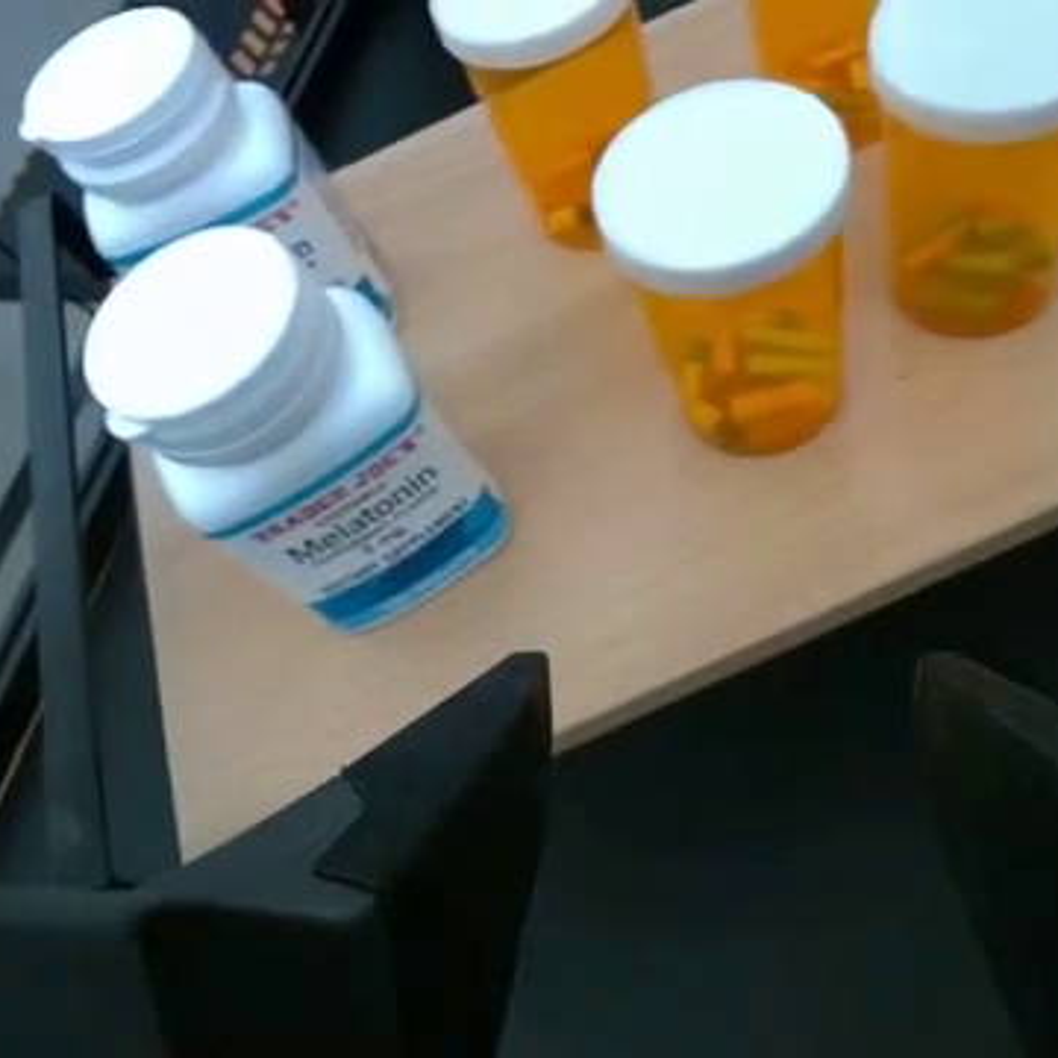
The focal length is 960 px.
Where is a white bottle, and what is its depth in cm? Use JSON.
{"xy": [242, 357], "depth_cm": 14.9}
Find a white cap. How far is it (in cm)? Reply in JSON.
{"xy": [721, 177], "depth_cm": 15.9}
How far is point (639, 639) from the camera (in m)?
0.20
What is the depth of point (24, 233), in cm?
25.6
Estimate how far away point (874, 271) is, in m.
0.23
